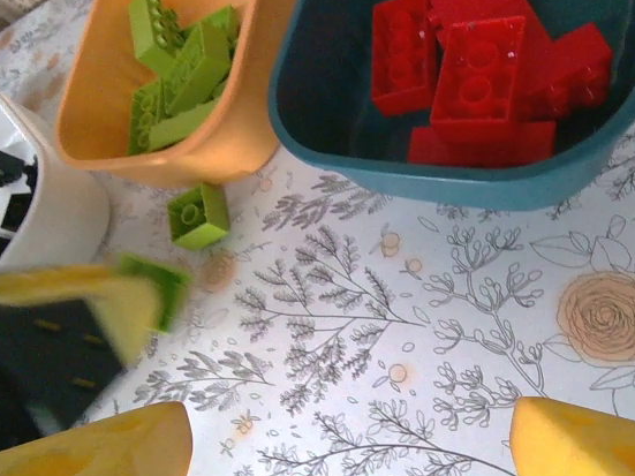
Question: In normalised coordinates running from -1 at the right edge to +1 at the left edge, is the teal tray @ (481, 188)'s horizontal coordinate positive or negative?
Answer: negative

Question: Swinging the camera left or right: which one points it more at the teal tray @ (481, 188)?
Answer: right

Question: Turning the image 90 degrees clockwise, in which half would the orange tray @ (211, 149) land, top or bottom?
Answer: top

